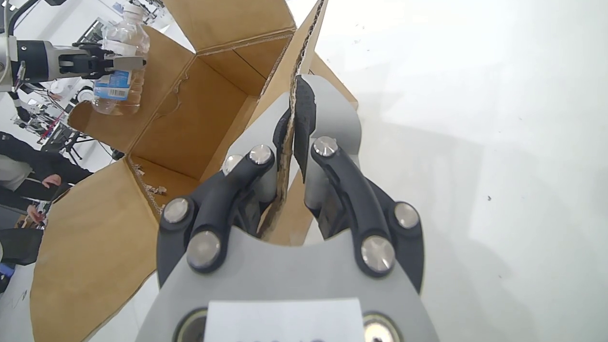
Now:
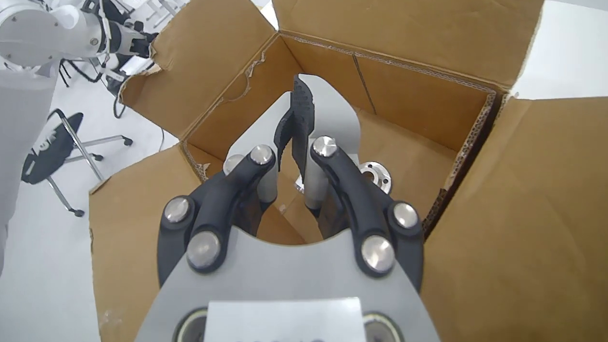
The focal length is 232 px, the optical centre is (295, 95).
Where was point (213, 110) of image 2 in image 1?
[151, 124]
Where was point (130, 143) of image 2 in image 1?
hidden
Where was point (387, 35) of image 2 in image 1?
[241, 23]
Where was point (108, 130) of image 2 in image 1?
hidden
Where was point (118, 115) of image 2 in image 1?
hidden
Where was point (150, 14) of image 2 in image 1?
hidden
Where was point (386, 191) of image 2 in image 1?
hidden
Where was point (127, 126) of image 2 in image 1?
hidden
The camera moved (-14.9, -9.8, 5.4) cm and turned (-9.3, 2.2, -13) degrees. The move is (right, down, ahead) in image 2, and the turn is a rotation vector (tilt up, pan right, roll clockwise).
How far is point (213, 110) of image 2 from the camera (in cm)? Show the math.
Match in image 1: (151, 124)
Lens distortion: small
With the camera's turn undone = (151, 124) rotated by (9.3, -2.2, 13) degrees = (139, 52)
Parallax in x = 139 − 213 = -74 px
Pixels from centre = 139 − 295 = -156 px
Depth = (focal length × move right − pixels from centre × move ahead) / parallax = (232 × (-14.9) − (-156) × 5.4) / (-74) = (-3456.8 − (-842.4)) / (-74) = -2614.4 / (-74) = 35.3 cm
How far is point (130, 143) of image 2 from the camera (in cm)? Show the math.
Match in image 1: hidden, so can't triangulate
Depth by eye ≈ 185.3 cm
